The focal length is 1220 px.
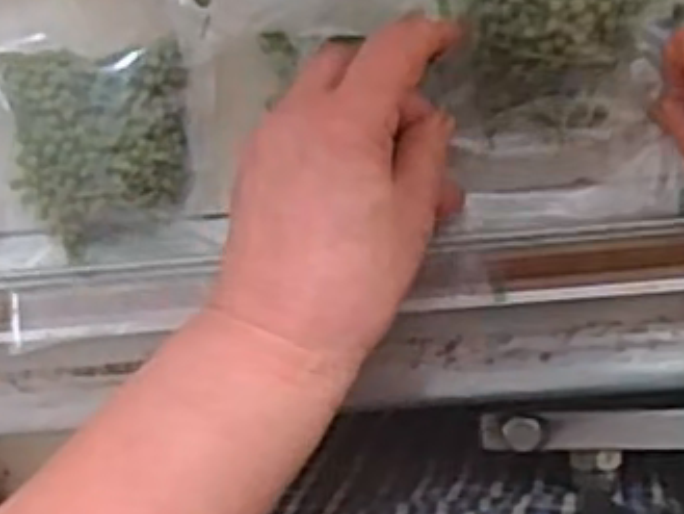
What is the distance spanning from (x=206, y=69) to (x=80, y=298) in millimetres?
109

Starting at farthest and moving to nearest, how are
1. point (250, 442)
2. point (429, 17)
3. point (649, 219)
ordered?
point (649, 219) → point (429, 17) → point (250, 442)

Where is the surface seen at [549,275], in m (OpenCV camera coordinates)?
(0.082, 0.007, 0.482)

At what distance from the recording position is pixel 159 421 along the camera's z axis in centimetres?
37.3

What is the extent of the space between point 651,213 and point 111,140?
0.217 m

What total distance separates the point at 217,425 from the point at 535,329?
0.635ft

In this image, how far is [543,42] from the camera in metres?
0.449

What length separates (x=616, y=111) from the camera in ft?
1.578

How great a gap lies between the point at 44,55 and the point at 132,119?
1.98 inches

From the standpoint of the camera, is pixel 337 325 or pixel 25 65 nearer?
pixel 337 325

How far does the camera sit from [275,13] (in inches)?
18.27

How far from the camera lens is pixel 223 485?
37.3cm

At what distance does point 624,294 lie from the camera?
0.489 meters

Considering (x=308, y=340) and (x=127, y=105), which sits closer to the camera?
(x=308, y=340)

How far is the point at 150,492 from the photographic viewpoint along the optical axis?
0.367 meters

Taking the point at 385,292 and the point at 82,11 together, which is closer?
the point at 385,292

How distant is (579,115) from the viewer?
482 mm

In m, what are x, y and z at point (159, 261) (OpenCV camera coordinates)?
(-0.076, 0.002, 0.507)

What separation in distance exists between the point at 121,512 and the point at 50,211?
0.181 meters

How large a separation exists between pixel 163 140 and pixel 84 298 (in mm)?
74

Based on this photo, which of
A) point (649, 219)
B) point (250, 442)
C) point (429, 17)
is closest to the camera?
point (250, 442)

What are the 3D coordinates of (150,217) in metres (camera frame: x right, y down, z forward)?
(-0.079, -0.016, 0.509)

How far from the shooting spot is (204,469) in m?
0.371
